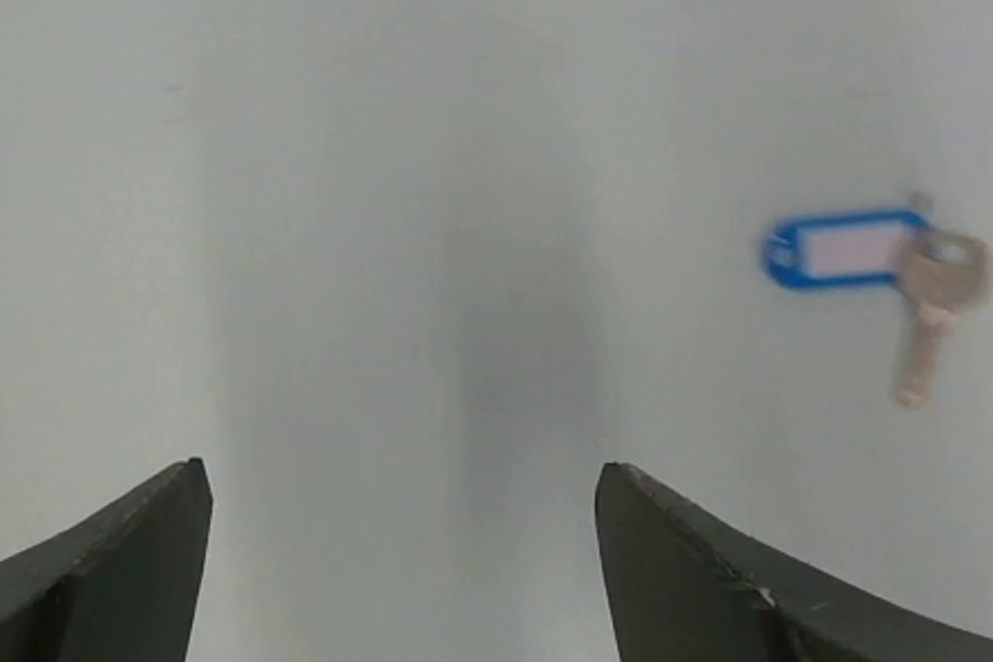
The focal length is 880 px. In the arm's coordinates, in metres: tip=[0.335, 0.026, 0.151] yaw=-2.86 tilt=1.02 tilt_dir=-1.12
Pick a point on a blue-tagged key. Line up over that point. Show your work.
Blue-tagged key: pixel (817, 253)
Going straight down, the gripper lands at: (524, 479)
Gap right in the image ≈ 0.093 m
Gap up in the image ≈ 0.070 m
Image right, in the arm's axes = (cos(yaw), sin(yaw)) = (cos(-2.86), sin(-2.86)) = (-0.961, -0.278)
Image up, in the arm's axes = (-sin(yaw), cos(yaw)) = (0.278, -0.961)
Move = gap right · image right + gap up · image up = 0.093 · (-0.961, -0.278) + 0.070 · (0.278, -0.961) = (-0.070, -0.093) m
Target = tip + move = (0.335, 0.026) + (-0.070, -0.093) = (0.265, -0.067) m
Length of the move = √((-0.070)² + (-0.093)²) = 0.116 m
Lined up before the move (within 0.02 m)? 0.116 ≥ 0.02, so no
